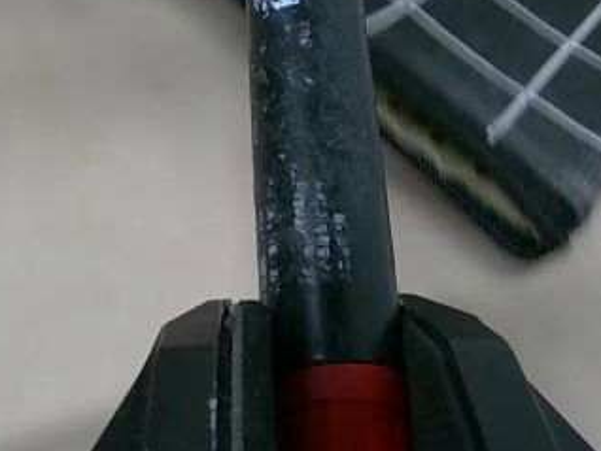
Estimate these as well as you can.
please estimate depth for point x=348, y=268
0.092 metres

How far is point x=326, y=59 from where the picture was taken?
0.110 metres

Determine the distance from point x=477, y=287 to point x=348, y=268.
0.097 metres

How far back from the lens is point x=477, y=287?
0.181 metres

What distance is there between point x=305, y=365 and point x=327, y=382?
0.004 metres

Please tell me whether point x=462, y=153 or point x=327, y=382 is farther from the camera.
Point x=462, y=153

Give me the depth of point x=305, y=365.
0.085 metres

